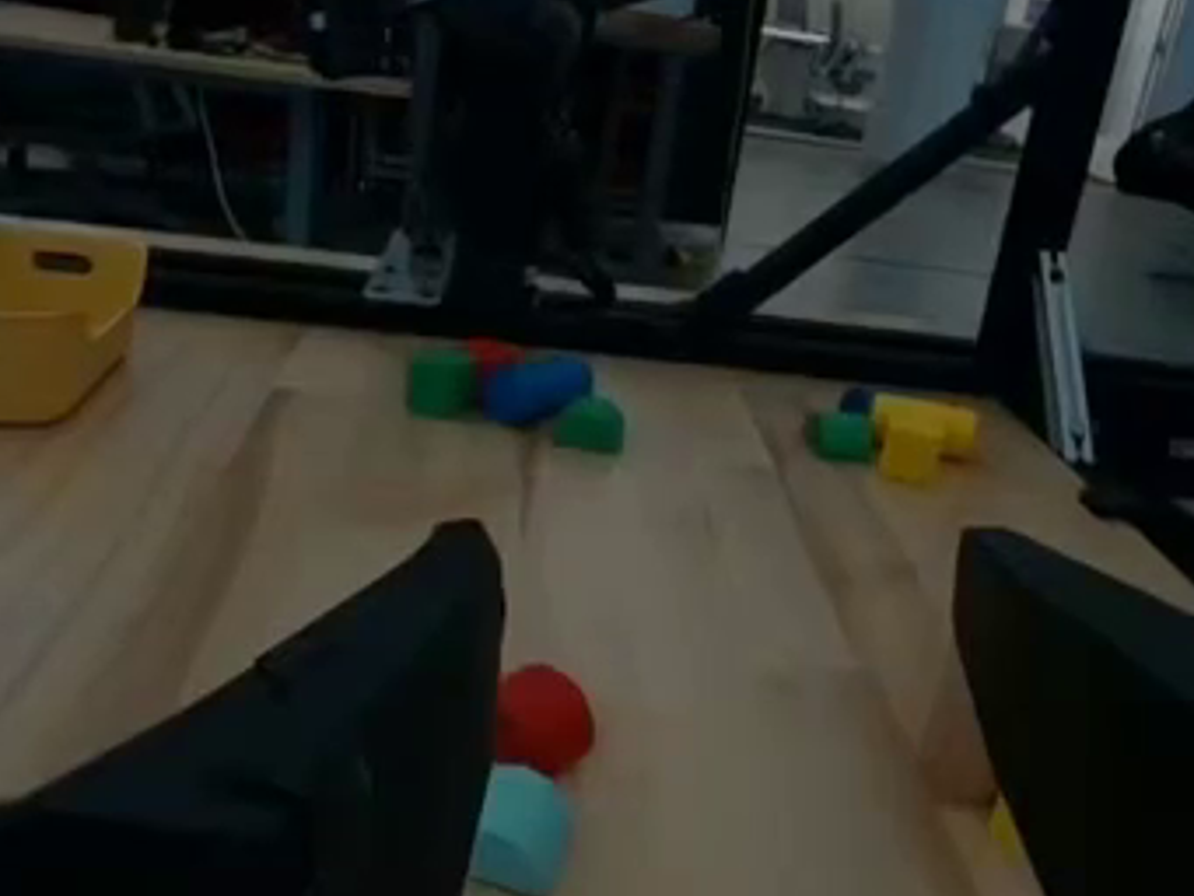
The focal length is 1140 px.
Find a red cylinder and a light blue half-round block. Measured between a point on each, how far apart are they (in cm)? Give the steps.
Red cylinder: pixel (547, 729), depth ≈ 36.2 cm
Light blue half-round block: pixel (523, 803), depth ≈ 32.3 cm
Difference across the image ≈ 1.0 cm
Depth difference = 36.2 - 32.3 = 3.9 cm
Straight-line distance = √(difference across the image² + depth difference²) = √(1.0² + 3.9²) = 4.0 cm
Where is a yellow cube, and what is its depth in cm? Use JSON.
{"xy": [912, 432], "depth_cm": 64.7}
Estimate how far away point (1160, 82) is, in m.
4.03
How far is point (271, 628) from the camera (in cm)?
41.5
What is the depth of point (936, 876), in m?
0.34
